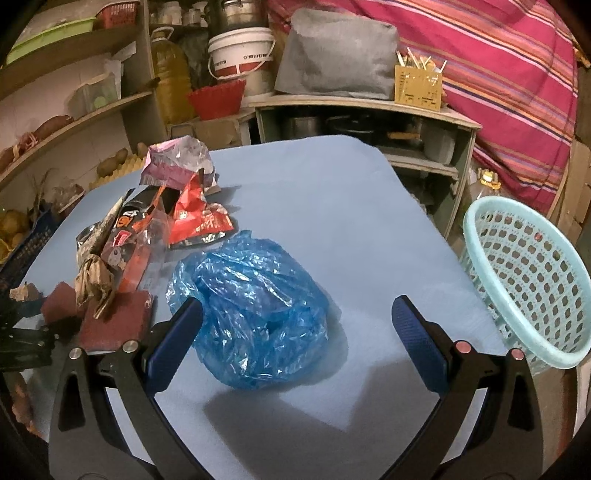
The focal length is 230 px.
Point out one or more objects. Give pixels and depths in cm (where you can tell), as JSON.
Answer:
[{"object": "crumpled blue plastic bag", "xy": [255, 314], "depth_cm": 11.2}, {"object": "pale green basket", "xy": [525, 281]}]

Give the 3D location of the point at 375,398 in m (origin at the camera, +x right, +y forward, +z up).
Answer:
(0.047, 0.104, -0.097)

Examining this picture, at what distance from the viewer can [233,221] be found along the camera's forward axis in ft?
0.830

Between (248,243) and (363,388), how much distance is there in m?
0.122

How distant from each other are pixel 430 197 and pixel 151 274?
3.408ft

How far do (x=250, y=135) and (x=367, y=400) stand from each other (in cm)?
82.5

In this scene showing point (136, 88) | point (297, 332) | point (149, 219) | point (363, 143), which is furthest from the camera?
point (136, 88)

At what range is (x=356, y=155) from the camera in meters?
0.369

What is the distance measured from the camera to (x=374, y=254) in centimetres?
19.4

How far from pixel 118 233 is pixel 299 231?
0.576 ft

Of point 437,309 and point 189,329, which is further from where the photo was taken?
point 437,309

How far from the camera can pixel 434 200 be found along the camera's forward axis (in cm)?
88.3

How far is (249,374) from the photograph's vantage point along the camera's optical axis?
9.5 cm

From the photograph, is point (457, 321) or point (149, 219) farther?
point (149, 219)

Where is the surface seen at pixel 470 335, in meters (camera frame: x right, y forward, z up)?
(0.129, 0.118, -0.073)

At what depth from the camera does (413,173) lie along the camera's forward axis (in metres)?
0.940

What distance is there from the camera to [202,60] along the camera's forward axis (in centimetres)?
79.4

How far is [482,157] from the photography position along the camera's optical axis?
32.00 inches
